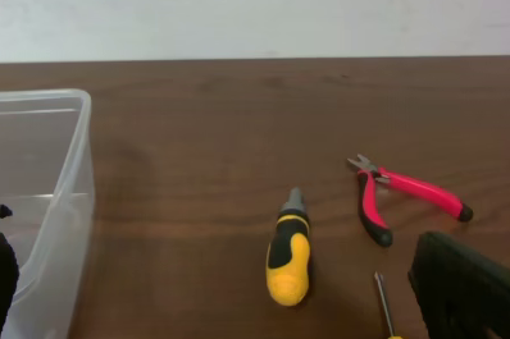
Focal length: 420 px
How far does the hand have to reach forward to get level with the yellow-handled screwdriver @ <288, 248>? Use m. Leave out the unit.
0.141

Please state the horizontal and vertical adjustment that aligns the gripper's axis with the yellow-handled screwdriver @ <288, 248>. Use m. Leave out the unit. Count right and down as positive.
(+0.051, +0.123)

